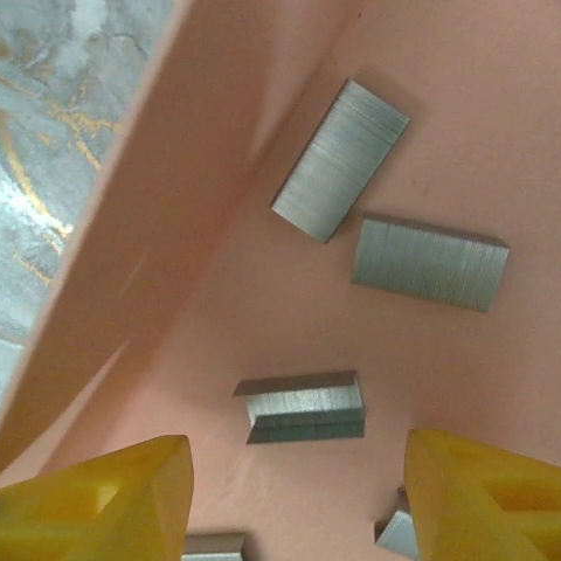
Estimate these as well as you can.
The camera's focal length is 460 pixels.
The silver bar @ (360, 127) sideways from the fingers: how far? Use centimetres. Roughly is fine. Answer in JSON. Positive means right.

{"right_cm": 1}

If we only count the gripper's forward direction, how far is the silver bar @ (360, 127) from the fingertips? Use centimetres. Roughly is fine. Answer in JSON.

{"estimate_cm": 1}

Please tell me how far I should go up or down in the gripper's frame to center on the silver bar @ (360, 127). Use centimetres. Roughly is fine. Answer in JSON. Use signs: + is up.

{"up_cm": 6}

